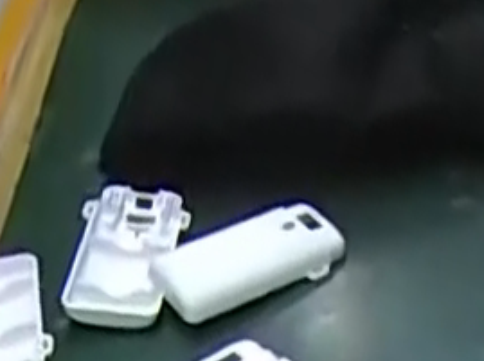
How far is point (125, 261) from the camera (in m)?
0.54
